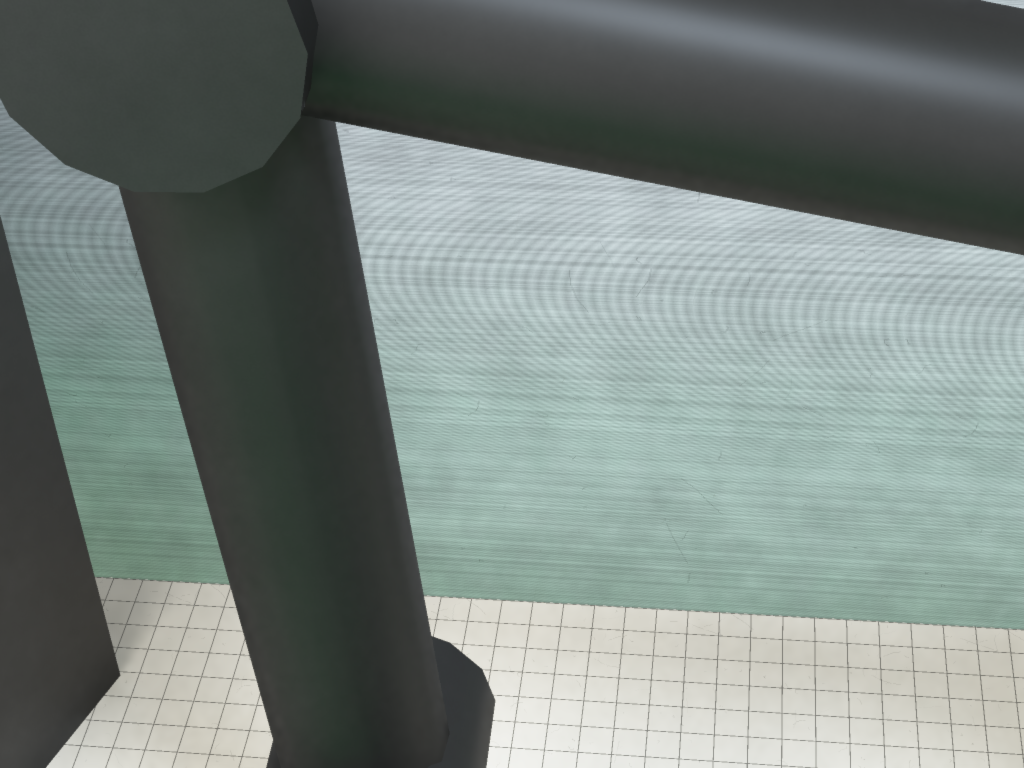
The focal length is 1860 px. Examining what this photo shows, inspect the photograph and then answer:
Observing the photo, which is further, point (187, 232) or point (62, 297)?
point (62, 297)

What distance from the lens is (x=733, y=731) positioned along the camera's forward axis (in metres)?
1.151

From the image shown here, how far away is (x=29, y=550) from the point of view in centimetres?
107.8

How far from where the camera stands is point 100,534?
1515 mm

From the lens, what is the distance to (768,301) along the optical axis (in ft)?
4.220

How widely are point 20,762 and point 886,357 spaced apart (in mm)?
639

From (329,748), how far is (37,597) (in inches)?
13.71

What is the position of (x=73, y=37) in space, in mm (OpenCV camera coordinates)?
(-136, -108, 578)

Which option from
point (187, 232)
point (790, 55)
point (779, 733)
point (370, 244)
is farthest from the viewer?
point (370, 244)

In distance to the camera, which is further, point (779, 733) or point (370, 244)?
point (370, 244)

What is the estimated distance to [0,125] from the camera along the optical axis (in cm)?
126.8

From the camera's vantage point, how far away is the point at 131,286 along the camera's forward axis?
4.411 ft

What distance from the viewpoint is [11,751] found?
1.112m

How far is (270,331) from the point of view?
0.670 metres

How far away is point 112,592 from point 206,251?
668 millimetres

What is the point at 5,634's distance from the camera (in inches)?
42.38

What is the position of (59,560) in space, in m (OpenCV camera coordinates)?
(-0.270, 0.105, 1.110)

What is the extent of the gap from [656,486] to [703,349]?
0.453 ft

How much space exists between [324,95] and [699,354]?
29.44 inches

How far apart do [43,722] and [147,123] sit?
0.637 metres

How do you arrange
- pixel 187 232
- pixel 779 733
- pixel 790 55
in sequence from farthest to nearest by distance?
pixel 779 733, pixel 187 232, pixel 790 55

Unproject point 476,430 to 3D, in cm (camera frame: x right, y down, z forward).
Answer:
(-2.7, 3.5, 139.4)
